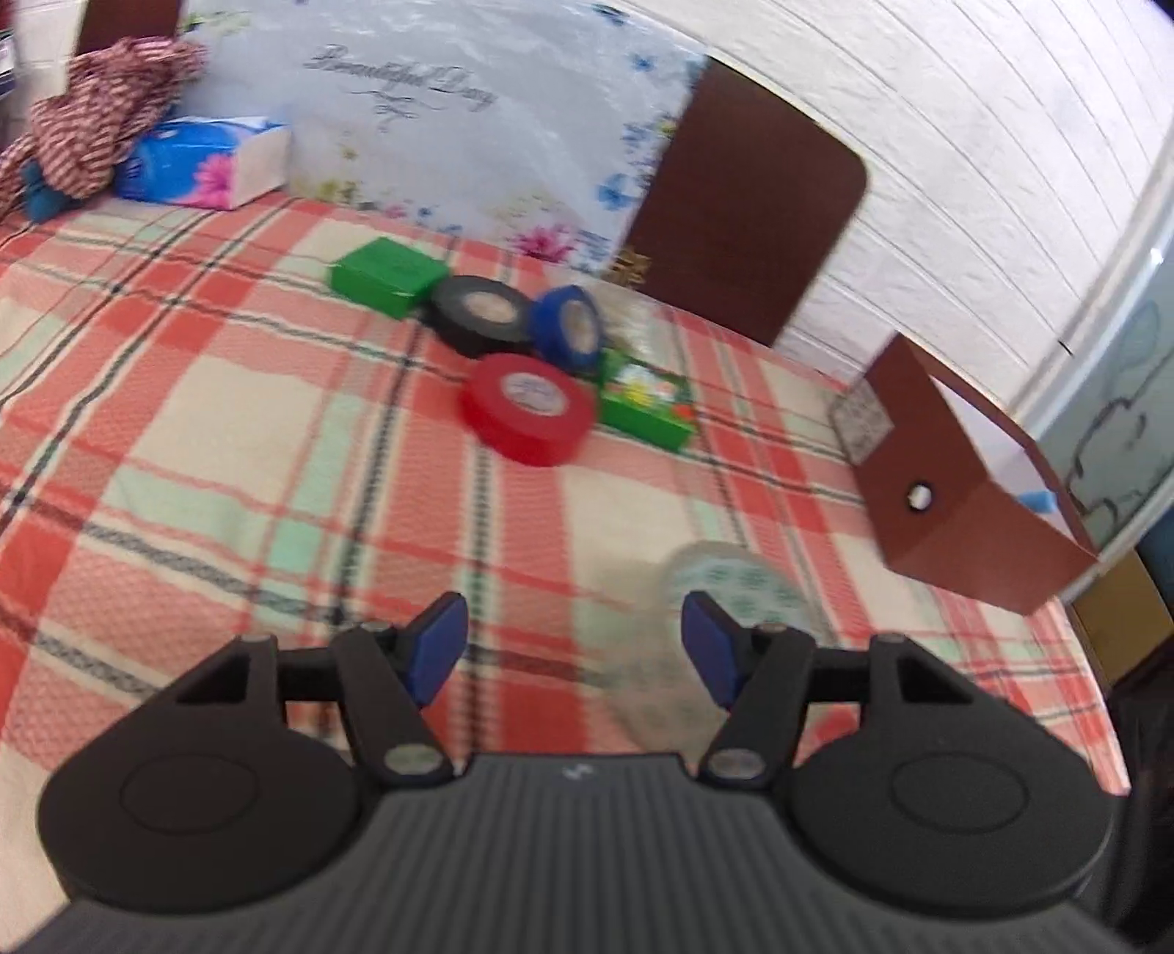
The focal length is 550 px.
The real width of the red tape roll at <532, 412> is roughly 6.8 cm.
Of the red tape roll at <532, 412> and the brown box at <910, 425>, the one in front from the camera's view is the red tape roll.
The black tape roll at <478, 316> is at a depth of 32.8 cm.
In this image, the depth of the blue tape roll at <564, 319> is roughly 33.5 cm.
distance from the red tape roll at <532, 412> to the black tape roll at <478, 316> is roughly 8.8 cm
